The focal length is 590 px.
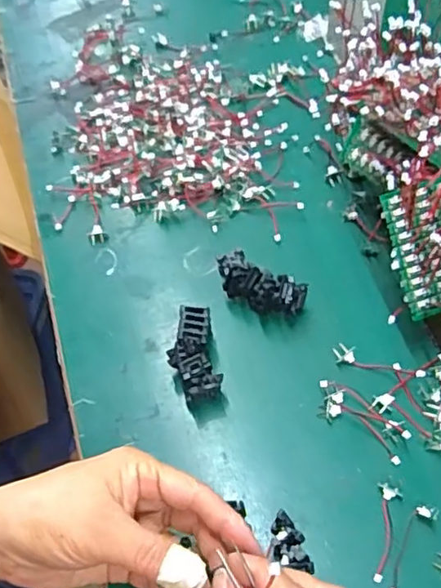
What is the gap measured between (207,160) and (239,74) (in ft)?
0.43

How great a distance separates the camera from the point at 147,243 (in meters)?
0.50

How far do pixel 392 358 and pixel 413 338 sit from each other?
0.02 m

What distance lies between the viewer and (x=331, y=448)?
0.37 m

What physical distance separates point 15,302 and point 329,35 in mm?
480

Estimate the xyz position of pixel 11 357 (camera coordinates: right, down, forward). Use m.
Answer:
(-0.242, 0.082, 0.700)

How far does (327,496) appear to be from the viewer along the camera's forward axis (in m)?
0.35

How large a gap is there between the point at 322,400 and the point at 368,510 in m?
0.08

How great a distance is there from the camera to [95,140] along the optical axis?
22.26 inches

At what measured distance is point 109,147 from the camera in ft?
1.83

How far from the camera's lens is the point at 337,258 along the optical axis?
0.47 m

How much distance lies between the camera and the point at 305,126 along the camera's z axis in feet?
1.80

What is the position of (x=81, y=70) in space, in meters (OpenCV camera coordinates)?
(-0.130, -0.199, 0.637)

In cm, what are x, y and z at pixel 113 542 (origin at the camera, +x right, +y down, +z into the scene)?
(-4.8, 11.4, 25.1)

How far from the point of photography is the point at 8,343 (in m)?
0.71

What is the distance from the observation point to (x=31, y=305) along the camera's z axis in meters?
1.01
